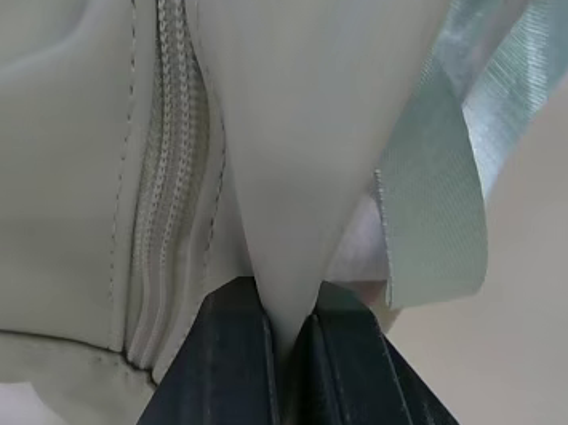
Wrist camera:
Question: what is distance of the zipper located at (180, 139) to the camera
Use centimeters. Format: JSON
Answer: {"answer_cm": 9.6}

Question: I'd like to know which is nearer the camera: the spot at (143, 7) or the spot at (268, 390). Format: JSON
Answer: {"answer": "spot at (268, 390)"}

